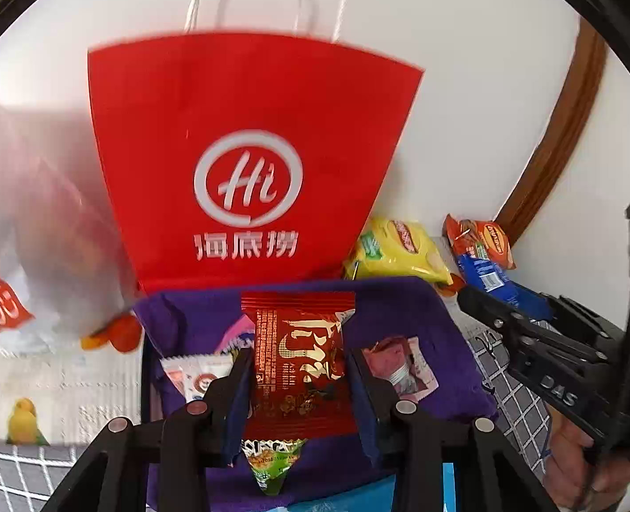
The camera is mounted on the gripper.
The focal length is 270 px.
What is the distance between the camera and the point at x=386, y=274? Around 13.5 inches.
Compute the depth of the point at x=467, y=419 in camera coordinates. Around 8.7 inches.
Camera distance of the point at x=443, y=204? Around 17.8 inches.
